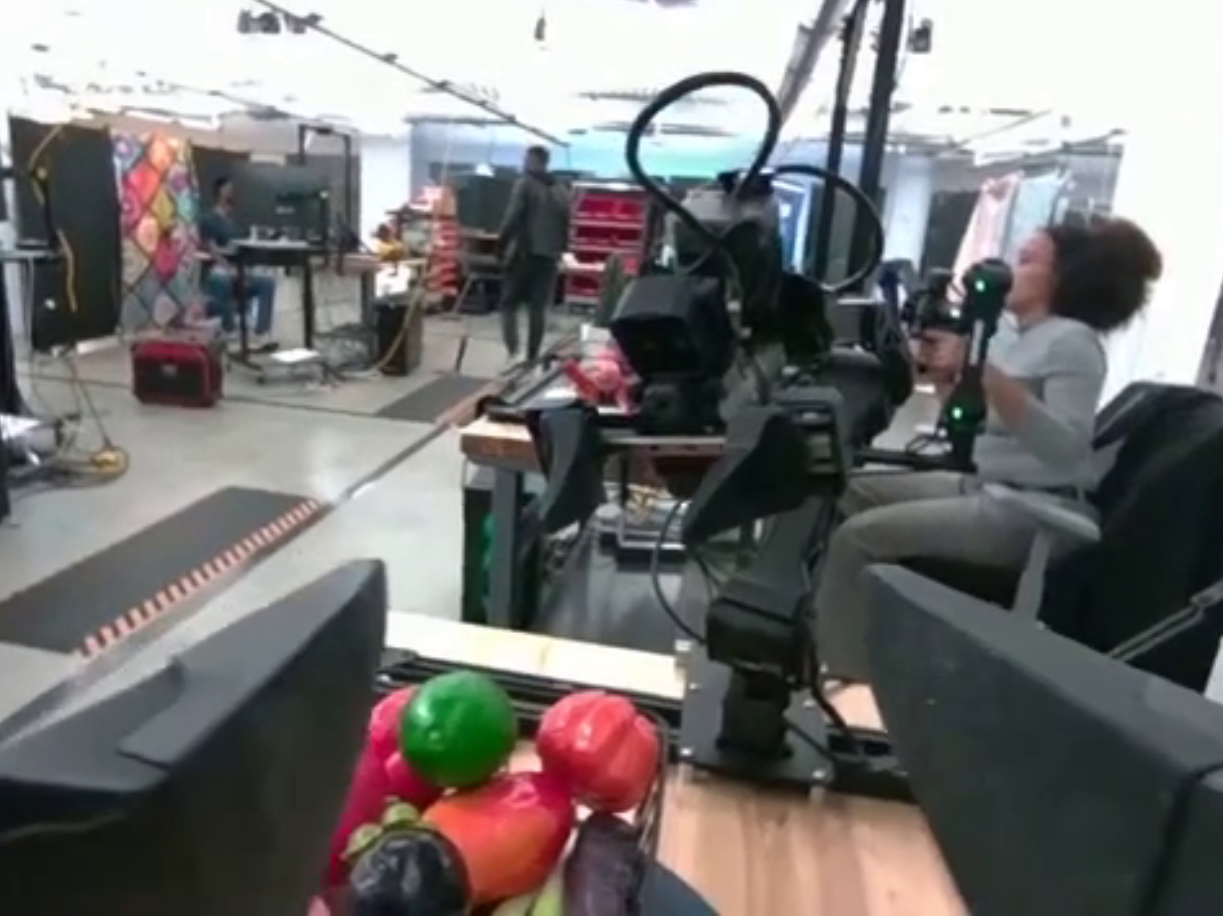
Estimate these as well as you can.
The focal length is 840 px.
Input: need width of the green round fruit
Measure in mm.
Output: Approx. 67 mm
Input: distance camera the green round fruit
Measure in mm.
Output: Approx. 470 mm
